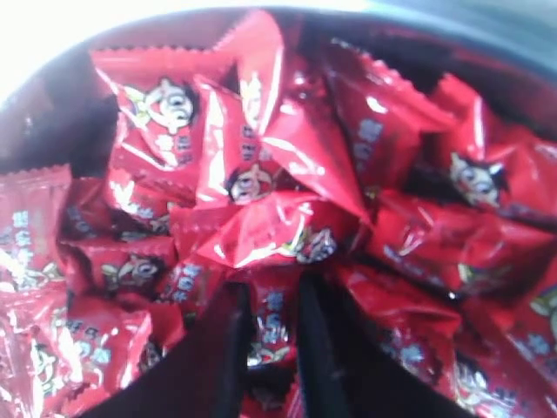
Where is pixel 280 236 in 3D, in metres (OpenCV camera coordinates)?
(0.001, 0.010, 0.094)

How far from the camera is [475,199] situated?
83 millimetres

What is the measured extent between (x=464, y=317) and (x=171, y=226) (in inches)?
3.11

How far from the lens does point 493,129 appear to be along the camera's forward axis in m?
0.074

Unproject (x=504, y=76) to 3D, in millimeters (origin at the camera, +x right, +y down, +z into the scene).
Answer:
(34, -17, 64)

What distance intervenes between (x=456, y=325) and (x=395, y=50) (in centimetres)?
6.2

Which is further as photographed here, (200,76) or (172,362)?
(200,76)

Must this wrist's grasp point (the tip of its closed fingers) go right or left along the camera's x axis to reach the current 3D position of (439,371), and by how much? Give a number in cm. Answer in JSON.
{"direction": "right", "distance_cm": 3.8}

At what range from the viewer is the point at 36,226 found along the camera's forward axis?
11.8cm

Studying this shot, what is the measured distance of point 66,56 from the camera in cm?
9.1

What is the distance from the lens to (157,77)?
9.6 cm

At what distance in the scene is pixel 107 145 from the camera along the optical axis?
128 millimetres

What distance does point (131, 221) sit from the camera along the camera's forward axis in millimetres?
125

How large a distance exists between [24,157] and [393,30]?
0.356 ft

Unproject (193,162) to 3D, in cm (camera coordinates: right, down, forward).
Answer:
(-2.1, -0.7, 10.9)

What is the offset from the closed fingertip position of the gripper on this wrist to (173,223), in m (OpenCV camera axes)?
(-0.028, -0.023, 0.001)

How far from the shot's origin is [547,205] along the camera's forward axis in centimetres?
7.3

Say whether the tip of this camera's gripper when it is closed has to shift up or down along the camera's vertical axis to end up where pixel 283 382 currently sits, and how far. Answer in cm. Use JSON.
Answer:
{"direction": "down", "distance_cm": 2.2}

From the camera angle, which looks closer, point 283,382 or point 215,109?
point 215,109

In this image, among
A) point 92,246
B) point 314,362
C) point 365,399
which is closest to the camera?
point 365,399

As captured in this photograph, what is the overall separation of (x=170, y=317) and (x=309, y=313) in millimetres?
42

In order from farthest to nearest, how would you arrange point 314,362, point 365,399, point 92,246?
point 92,246
point 314,362
point 365,399

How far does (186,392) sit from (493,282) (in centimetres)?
6.1

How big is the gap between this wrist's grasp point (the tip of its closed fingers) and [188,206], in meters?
0.037

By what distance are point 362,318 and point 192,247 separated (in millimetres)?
48

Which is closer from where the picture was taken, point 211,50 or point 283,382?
point 211,50

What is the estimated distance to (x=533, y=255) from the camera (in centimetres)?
7.7
